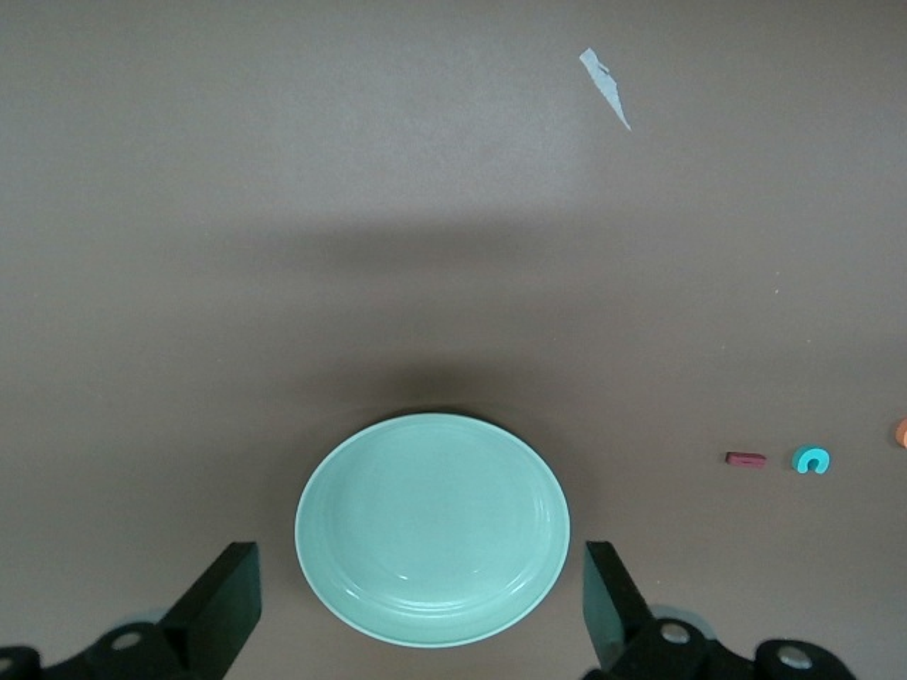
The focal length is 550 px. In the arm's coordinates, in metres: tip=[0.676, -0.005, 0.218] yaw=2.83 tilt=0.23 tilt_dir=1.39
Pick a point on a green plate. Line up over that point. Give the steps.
Green plate: pixel (432, 520)
Where the gripper would land: (431, 335)
Gap right in the picture ≈ -0.005 m
Gap up in the picture ≈ -0.144 m
Picture right, in the arm's axes = (cos(yaw), sin(yaw)) = (cos(2.83), sin(2.83)) = (-0.952, 0.307)
Picture up, in the arm's axes = (-sin(yaw), cos(yaw)) = (-0.307, -0.952)
Move = gap right × picture right + gap up × picture up = -0.005 × (-0.952, 0.307) + (-0.144) × (-0.307, -0.952) = (0.049, 0.136) m
Target = tip + move = (0.676, -0.005) + (0.049, 0.136) = (0.725, 0.131) m
Length of the move = √(0.049² + 0.136²) = 0.145 m
Lined up to begin with (within 0.02 m)? 0.145 ≥ 0.02, so no
